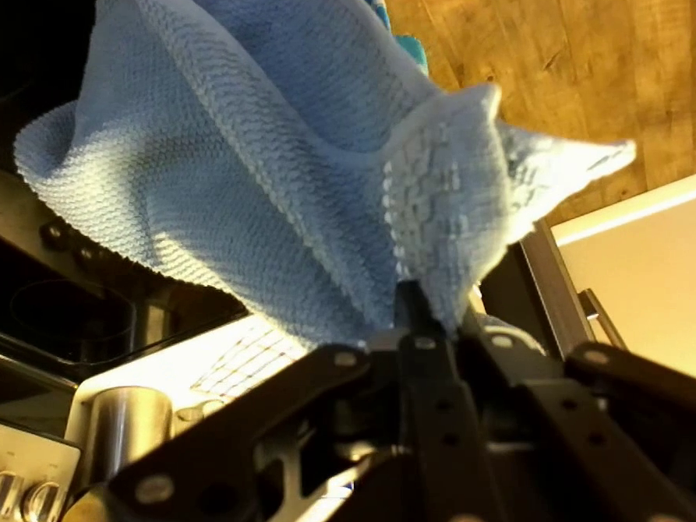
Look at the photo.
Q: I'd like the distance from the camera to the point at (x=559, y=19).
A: ~1.55 m.
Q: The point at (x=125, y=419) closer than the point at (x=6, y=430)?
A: No.
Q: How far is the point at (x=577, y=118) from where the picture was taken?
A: ~1.82 m.
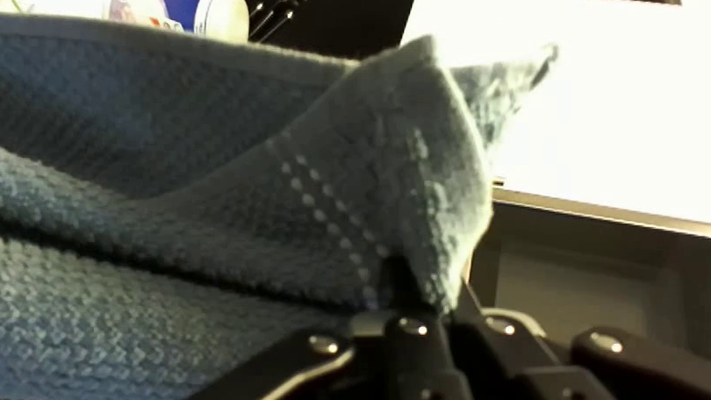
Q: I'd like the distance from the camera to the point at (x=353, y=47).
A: ~1.32 m.
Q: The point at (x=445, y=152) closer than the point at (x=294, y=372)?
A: No.
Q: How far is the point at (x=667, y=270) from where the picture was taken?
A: ~0.64 m.
